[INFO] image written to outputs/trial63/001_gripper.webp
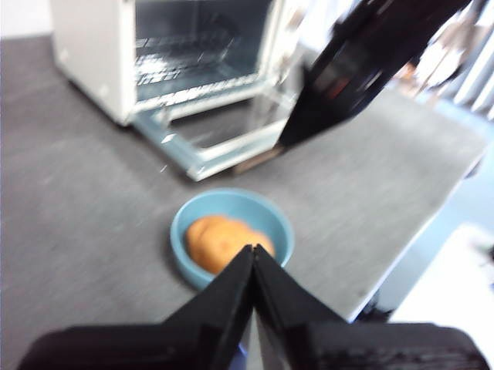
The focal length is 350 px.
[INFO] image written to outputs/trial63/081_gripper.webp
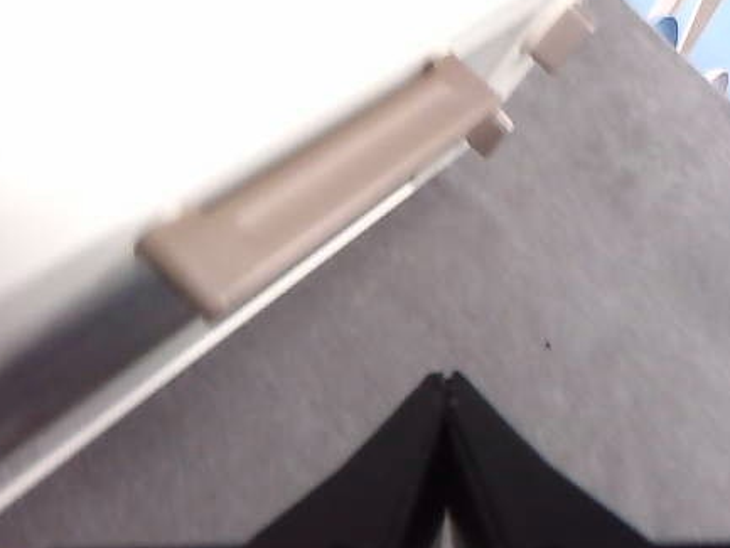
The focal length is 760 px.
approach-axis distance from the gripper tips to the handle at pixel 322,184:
107 millimeters
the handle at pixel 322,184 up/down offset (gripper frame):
up 10 millimeters
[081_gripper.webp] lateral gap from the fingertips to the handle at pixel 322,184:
left 36 millimeters
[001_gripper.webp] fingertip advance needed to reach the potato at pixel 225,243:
187 millimeters
